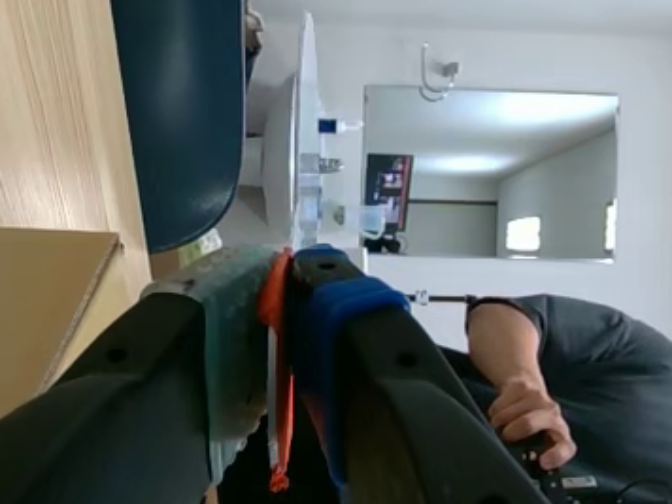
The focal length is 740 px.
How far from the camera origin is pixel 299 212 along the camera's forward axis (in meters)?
2.49

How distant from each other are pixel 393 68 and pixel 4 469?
2764mm

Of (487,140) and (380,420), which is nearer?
(380,420)

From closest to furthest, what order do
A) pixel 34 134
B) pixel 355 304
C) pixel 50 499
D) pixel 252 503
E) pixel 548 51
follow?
pixel 50 499, pixel 355 304, pixel 34 134, pixel 252 503, pixel 548 51

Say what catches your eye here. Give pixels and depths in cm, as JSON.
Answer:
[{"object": "person", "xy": [589, 393], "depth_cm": 109.8}]

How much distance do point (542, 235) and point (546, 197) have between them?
154 mm

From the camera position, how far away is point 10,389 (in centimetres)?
17.3

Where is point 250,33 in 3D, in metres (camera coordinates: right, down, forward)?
(-0.277, -0.708, 2.396)

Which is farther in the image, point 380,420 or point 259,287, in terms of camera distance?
point 259,287

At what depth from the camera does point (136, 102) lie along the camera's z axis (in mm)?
572

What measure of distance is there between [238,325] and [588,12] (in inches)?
104.79

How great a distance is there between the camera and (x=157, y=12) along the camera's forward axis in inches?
21.89

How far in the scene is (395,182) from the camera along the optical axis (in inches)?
113.50

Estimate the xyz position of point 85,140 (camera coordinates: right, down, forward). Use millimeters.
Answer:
(-159, -71, 473)

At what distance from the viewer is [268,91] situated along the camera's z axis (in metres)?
2.72

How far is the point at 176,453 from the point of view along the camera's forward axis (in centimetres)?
9.5

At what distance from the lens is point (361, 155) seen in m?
2.73
